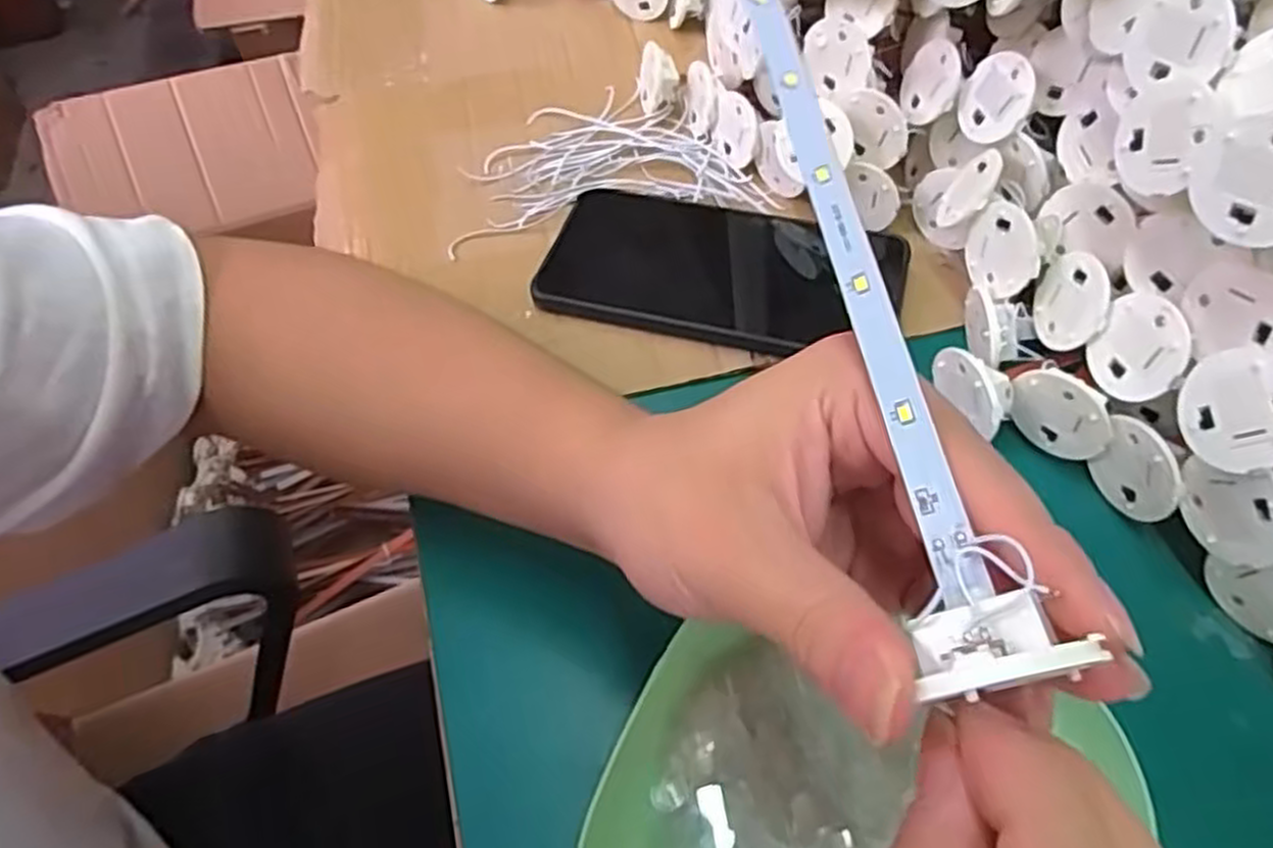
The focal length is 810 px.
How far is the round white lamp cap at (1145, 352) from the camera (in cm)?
29.4
